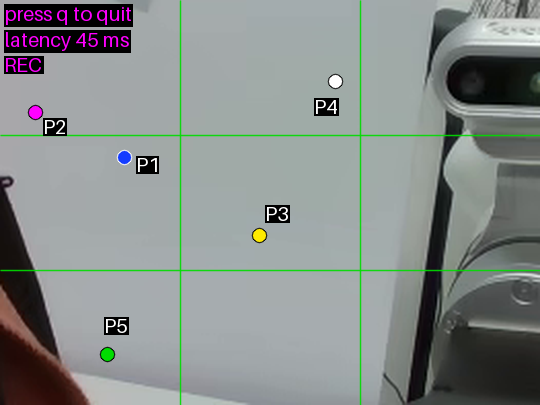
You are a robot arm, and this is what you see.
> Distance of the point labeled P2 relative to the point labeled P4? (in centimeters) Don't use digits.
twenty centimetres
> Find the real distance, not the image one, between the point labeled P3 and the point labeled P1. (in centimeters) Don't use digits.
eleven centimetres
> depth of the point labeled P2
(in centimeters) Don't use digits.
eighty-four centimetres
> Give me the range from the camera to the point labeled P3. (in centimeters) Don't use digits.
eighty-four centimetres
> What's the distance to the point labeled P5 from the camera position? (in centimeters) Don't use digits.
eighty-six centimetres
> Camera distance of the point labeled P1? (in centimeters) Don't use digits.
eighty-four centimetres
